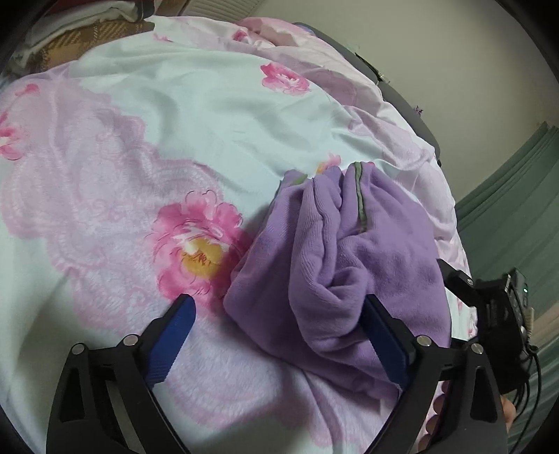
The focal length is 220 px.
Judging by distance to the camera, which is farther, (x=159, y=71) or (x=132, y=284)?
(x=159, y=71)

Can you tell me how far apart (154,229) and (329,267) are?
102 mm

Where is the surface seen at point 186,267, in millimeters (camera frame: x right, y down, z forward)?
(-53, 18, 119)

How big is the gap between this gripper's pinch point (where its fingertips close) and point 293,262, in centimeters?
3.5

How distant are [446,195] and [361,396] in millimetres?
437

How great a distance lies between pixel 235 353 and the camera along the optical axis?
0.105 metres

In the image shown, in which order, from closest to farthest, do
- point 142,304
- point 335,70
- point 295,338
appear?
point 142,304, point 295,338, point 335,70

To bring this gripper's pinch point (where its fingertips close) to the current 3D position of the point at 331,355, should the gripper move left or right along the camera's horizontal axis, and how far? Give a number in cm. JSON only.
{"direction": "right", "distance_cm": 2.9}

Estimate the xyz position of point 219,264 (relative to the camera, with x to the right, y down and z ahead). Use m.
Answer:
(-0.036, 0.017, 0.132)

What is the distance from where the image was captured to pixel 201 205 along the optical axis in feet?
0.445

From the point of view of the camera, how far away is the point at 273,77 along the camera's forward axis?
0.207 meters

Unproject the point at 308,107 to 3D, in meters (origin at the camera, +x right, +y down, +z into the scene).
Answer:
(0.040, -0.160, 0.229)

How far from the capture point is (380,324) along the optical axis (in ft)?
0.269

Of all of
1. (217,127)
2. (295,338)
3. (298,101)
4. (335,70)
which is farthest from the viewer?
(335,70)

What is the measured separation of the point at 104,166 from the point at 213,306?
0.385ft

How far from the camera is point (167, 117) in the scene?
135mm

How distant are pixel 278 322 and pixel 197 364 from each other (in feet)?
0.162

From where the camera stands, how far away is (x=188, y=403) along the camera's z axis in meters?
0.067

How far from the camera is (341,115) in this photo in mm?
271

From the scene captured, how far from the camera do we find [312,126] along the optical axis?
23.9 centimetres

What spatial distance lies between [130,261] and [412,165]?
0.407 meters

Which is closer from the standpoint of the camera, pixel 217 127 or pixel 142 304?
pixel 142 304

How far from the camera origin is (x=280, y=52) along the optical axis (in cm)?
30.6

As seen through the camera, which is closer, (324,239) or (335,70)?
(324,239)

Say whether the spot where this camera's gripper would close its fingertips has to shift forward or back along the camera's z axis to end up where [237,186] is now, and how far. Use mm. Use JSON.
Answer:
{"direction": "forward", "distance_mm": 24}

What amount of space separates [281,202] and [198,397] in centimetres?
11.4

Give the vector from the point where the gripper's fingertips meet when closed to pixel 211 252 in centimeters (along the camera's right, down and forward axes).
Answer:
(-4.1, -2.5, 0.2)
